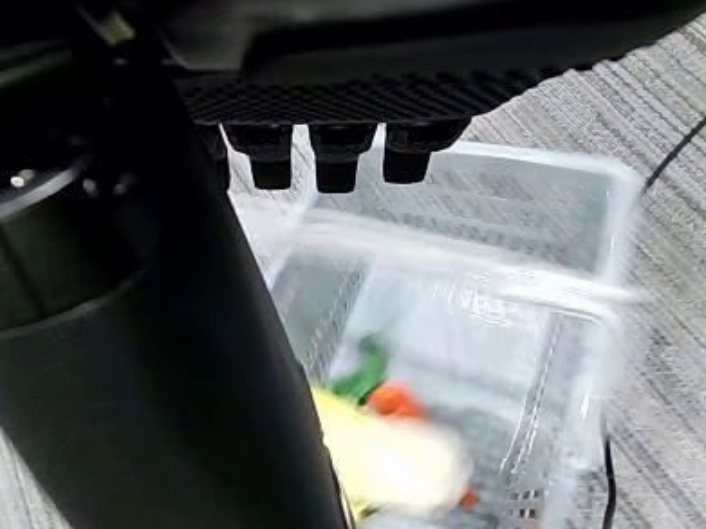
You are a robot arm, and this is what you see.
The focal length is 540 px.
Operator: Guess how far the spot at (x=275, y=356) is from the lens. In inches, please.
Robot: Roughly 2.9in from the viewpoint.
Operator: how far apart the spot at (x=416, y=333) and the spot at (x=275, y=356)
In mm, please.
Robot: Estimated: 545mm.
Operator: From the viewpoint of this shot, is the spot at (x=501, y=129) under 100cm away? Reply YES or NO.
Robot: YES
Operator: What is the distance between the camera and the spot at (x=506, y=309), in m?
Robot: Its depth is about 0.589m.
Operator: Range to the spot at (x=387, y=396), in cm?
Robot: I'd say 58.7cm.
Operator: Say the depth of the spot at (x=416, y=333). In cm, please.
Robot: I'd estimate 60.8cm.
